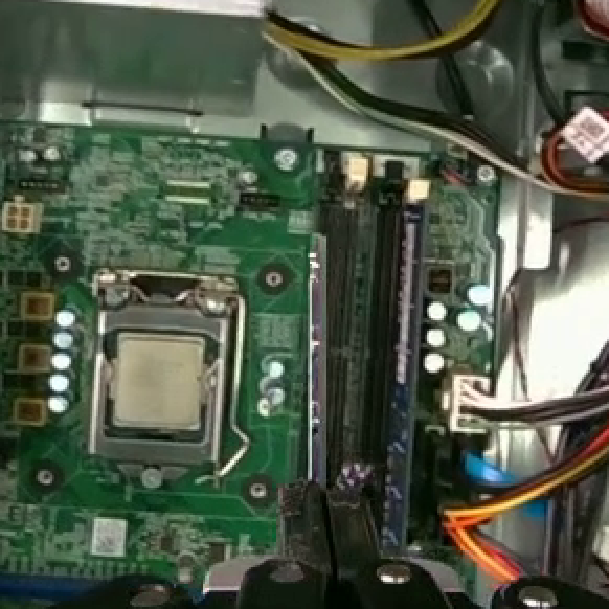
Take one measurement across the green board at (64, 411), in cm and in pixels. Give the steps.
Actual size ≈ 15.9 cm
Edges: (54, 577), (83, 128)
Apparent size = √((83 - 54)² + (577 - 128)²) = 450 px
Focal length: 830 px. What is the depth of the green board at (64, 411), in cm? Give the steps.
Depth = focal length × actual size / apparent size = 830 × 15.9 / 450 = 29.3 cm
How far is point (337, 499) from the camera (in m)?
0.14
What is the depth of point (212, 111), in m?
0.30
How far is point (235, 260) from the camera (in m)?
0.30
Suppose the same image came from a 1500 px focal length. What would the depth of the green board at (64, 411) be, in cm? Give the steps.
Depth = focal length × actual size / apparent size = 1500 × 15.9 / 450 = 53.0 cm
